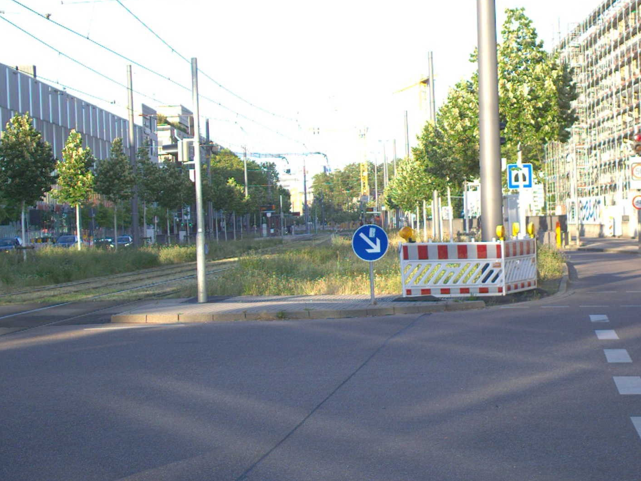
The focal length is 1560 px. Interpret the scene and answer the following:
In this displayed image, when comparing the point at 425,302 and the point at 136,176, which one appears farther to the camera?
the point at 136,176

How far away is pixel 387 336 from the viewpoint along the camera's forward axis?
20583 millimetres

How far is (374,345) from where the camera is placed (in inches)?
746

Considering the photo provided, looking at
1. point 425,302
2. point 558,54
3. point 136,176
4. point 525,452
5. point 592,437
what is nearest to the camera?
point 525,452

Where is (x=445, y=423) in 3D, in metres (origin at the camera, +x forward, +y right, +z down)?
(11.63, 0.93, 1.35)

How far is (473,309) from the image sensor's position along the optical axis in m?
25.6

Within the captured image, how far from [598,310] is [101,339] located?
8.61 m

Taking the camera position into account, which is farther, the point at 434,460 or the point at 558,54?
the point at 558,54

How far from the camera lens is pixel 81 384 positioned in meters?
14.8

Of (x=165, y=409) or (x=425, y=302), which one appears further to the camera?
(x=425, y=302)

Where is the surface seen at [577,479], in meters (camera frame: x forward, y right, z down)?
(9.09, 1.50, 1.38)

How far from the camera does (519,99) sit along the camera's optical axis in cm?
3201

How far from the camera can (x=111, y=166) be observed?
7317 cm

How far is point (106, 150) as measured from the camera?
64.1 m

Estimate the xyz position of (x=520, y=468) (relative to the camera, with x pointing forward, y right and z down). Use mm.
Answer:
(9516, 1220, 1380)

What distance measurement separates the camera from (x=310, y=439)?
35.7ft

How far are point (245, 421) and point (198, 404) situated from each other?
1235mm

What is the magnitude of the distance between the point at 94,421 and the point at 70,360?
18.6 ft

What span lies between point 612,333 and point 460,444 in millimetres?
9868

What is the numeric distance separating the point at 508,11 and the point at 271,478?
65.3ft

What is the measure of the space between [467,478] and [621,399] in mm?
4182

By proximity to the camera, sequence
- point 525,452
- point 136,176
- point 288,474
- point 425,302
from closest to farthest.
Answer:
point 288,474 < point 525,452 < point 425,302 < point 136,176

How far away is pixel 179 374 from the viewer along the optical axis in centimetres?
1590
